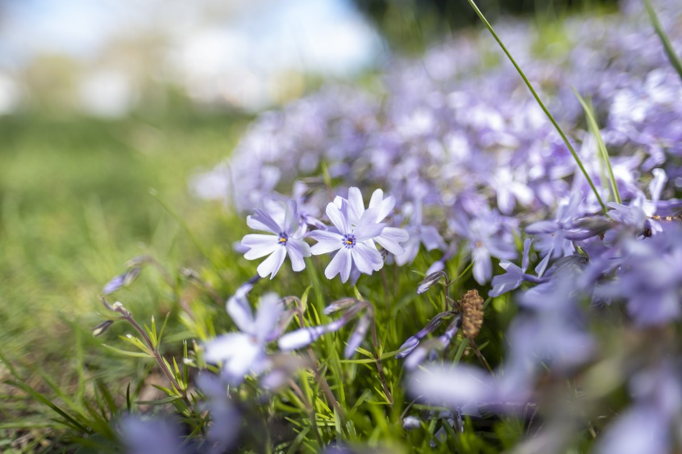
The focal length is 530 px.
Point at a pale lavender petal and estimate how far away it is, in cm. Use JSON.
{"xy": [452, 385], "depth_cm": 8.6}
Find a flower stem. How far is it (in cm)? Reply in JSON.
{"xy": [379, 362], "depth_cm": 12.8}
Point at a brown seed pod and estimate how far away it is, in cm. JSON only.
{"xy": [471, 314], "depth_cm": 12.1}
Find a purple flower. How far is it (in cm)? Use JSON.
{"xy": [246, 339], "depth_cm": 10.5}
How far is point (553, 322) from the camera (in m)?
0.085
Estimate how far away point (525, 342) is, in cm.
8.6
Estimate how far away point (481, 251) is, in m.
0.160
